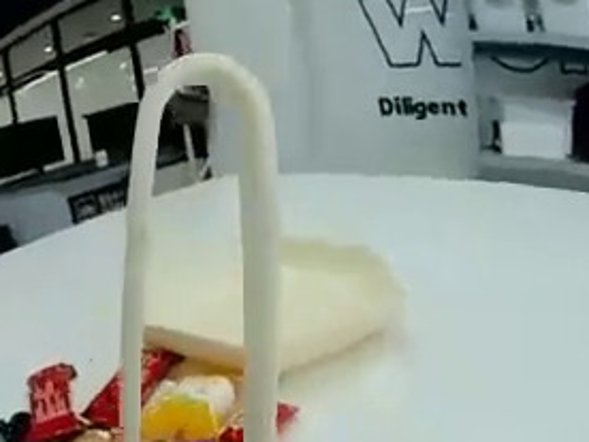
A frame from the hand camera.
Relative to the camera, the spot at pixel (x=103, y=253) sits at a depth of 23.3 in.
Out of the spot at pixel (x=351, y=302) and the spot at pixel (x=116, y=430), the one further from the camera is the spot at pixel (x=351, y=302).
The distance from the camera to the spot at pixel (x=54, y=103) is 157.8 in.
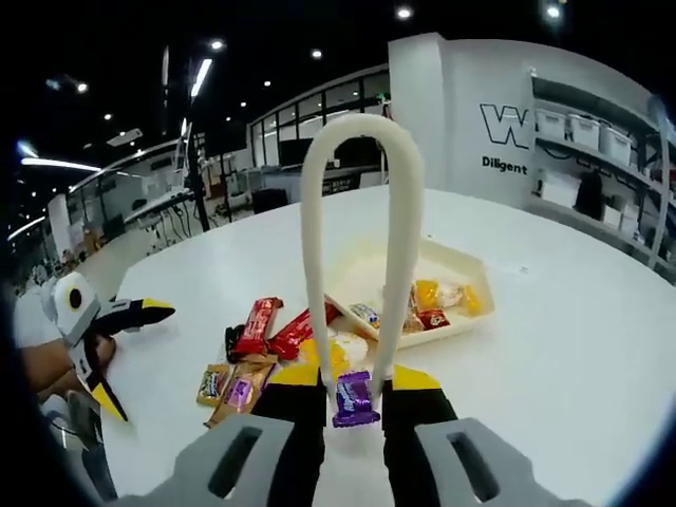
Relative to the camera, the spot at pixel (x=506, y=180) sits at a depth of 73.2 in.
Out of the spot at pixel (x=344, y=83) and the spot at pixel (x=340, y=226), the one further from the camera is the spot at pixel (x=344, y=83).
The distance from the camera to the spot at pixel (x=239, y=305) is 10.5 in.
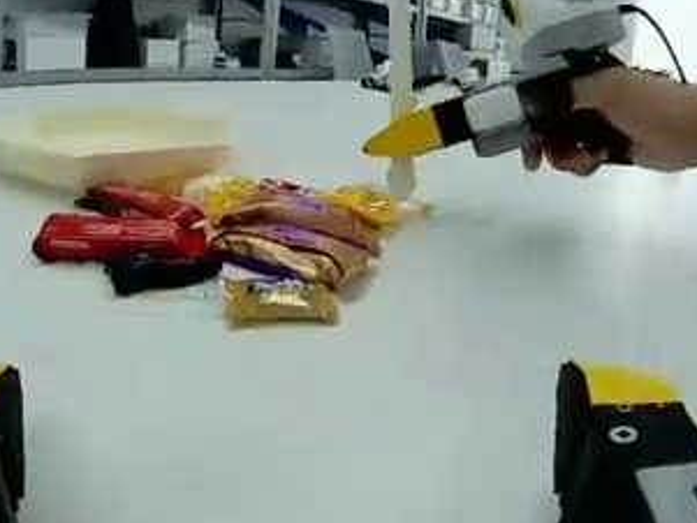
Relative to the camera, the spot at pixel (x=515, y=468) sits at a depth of 5.1 in.
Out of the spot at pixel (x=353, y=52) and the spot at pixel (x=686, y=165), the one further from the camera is the spot at pixel (x=353, y=52).
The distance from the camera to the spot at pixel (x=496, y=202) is 14.8 in.
